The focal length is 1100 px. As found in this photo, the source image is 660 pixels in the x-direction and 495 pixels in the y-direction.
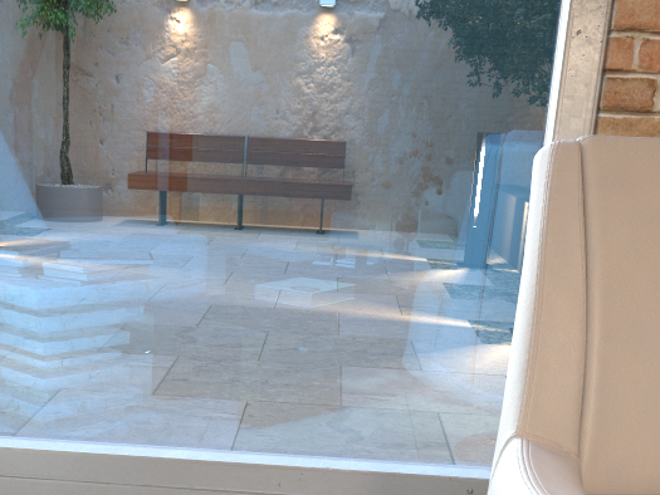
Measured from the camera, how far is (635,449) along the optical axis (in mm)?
1928

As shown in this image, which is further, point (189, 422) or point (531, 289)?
point (189, 422)

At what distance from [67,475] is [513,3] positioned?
142cm

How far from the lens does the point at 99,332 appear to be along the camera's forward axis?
2550 millimetres

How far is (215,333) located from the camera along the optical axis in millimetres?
2547

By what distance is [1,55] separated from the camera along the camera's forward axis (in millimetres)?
2487

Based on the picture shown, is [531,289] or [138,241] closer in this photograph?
[531,289]

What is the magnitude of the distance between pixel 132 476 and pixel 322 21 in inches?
42.7

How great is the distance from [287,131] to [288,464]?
74cm

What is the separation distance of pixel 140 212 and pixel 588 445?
1153 mm

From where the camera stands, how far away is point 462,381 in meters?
2.56

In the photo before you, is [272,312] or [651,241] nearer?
[651,241]

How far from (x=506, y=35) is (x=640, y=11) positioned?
27cm

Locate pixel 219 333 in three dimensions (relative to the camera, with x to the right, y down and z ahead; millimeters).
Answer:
(-255, 195, 2548)

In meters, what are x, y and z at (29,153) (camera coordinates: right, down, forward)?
(-0.67, -0.21, 2.51)

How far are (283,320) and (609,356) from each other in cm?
84

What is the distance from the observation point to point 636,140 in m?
2.08

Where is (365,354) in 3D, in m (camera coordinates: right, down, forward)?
(0.08, 0.25, 2.55)

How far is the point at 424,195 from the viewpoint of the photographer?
2510 mm

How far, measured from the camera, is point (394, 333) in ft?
8.35

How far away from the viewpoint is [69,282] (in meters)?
2.54
